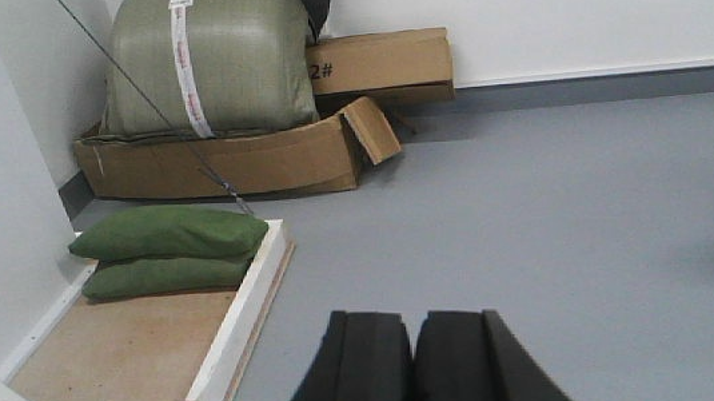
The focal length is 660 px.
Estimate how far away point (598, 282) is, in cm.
156.3
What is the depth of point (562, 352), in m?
1.377
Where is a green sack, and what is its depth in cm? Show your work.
Location: (144, 231)
Endpoints: (78, 235), (266, 228)
Size in the image = √((266 − 78)² + (235 − 228)²) = 188 px
Physical size ≈ 46.9 cm
Distance = focal length × physical size / size in the image = 660 × 46.9 / 188 = 164.6 cm
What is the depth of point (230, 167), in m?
2.055
